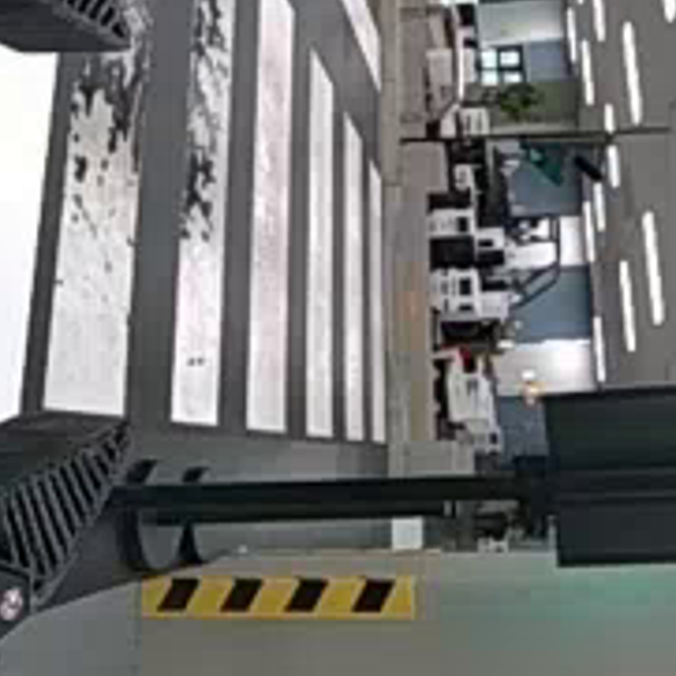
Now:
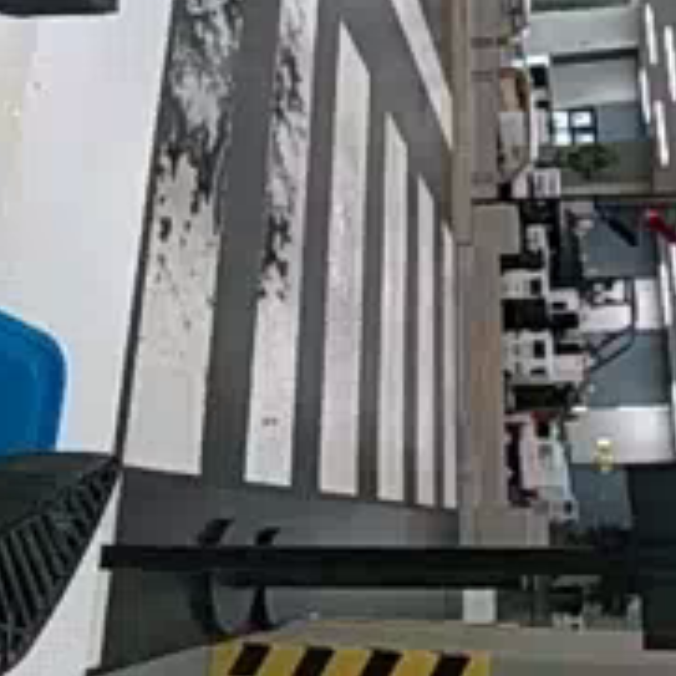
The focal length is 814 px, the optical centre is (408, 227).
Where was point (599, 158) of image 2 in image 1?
[526, 98]
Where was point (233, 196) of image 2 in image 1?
[152, 133]
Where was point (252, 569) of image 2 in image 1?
[178, 507]
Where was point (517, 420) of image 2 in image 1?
[444, 356]
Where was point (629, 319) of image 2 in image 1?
[553, 256]
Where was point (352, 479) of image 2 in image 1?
[281, 417]
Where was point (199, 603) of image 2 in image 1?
[126, 541]
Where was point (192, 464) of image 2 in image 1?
[115, 406]
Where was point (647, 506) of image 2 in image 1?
[563, 432]
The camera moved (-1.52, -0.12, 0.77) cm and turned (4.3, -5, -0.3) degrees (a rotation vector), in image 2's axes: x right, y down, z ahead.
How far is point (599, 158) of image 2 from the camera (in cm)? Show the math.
Same point in image 1: (526, 98)
Lens distortion: small
Corrected for the turn = (526, 98) rotated by (-4.3, 5, 0.3) degrees = (599, 159)
Parallax in y = 159 − 158 = 1 px, too small to triangulate
Depth by eye ≈ 1145.1 cm
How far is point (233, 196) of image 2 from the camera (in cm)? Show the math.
Same point in image 1: (152, 133)
Lens distortion: small
Corrected for the turn = (152, 133) rotated by (-4.3, 5, 0.3) degrees = (230, 195)
Parallax in x = 230 − 233 = -3 px, too small to triangulate
Depth by eye ≈ 268.2 cm
